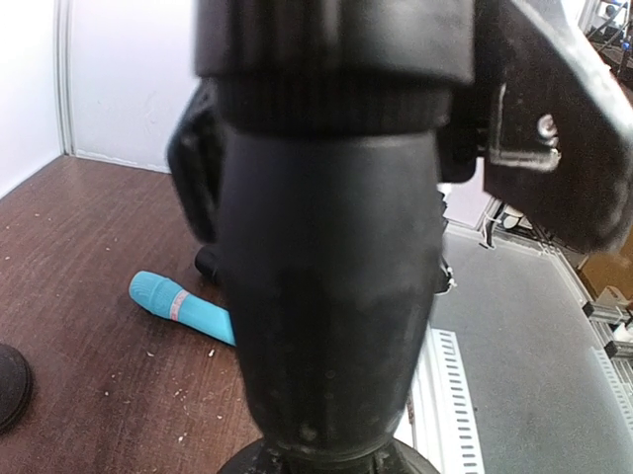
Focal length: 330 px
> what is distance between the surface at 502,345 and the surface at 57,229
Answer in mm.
717 mm.
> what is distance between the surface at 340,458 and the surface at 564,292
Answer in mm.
754 mm.
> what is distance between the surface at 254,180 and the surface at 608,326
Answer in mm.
829 mm.
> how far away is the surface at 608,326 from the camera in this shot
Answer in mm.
538 mm.
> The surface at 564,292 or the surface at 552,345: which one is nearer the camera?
The surface at 552,345.
